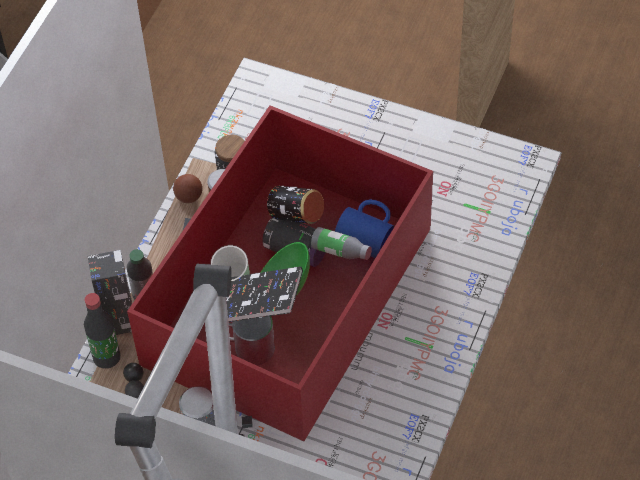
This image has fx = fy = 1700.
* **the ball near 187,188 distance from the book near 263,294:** 46 centimeters
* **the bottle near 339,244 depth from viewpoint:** 364 centimeters
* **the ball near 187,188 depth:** 382 centimeters
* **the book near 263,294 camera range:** 347 centimeters
